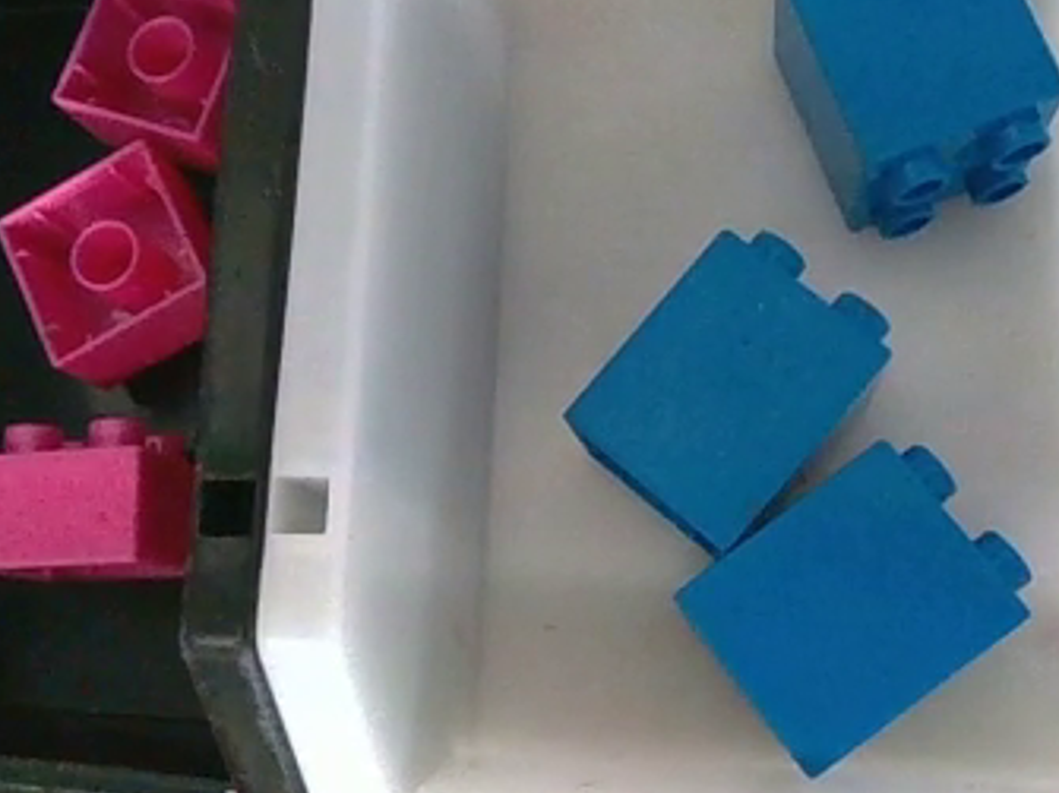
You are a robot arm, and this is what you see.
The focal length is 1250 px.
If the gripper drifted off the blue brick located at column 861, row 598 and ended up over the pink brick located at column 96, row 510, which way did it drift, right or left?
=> left
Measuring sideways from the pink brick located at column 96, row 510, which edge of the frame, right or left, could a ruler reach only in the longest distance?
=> right
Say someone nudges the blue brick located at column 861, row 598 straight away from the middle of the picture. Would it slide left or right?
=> right
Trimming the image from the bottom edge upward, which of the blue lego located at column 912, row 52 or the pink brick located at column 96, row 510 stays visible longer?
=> the blue lego
